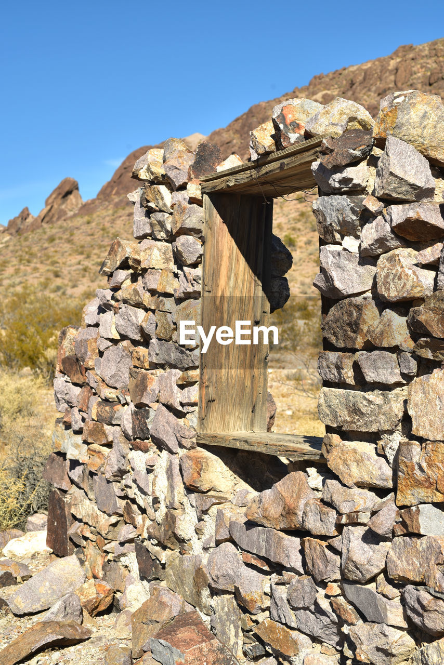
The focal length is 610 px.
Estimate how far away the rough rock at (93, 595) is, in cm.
448.0
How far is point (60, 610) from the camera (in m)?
4.258
